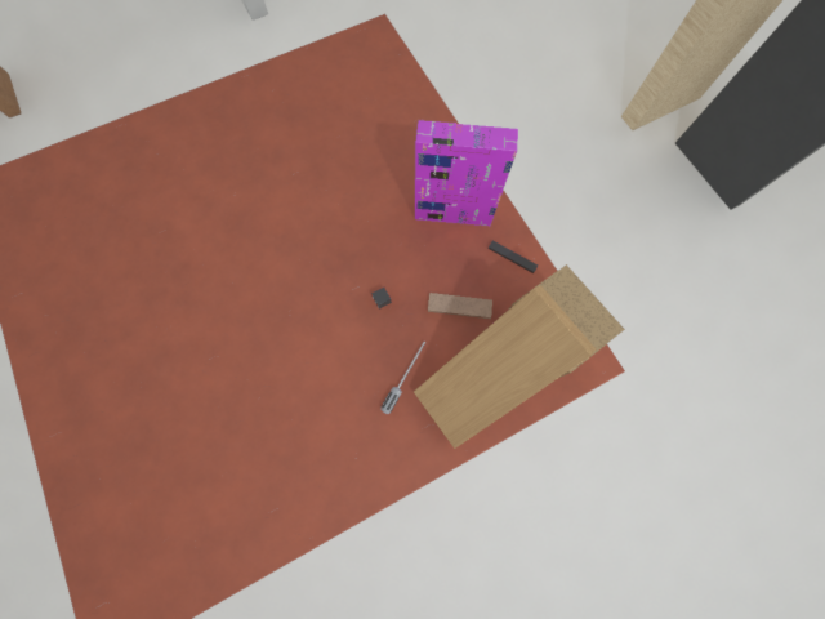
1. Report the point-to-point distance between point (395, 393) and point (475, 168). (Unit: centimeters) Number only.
35.1
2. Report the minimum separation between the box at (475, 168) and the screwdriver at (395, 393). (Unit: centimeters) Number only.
22.0
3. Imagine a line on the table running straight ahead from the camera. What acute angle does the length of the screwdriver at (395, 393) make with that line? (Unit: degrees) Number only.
30
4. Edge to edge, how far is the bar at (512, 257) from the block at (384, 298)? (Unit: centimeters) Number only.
19.2
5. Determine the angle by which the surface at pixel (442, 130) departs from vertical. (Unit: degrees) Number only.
90
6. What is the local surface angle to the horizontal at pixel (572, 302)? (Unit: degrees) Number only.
0
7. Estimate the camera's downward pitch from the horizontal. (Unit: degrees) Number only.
73
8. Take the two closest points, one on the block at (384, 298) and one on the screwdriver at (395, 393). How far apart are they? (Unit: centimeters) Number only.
8.6
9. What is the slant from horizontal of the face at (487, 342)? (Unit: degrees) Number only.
43
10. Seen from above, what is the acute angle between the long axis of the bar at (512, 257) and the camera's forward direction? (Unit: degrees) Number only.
58
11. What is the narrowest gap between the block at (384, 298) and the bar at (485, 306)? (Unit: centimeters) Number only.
6.1
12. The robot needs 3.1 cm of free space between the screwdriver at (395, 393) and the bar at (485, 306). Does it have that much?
Yep.
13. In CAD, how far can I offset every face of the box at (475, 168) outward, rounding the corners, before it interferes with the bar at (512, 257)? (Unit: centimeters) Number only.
3.1
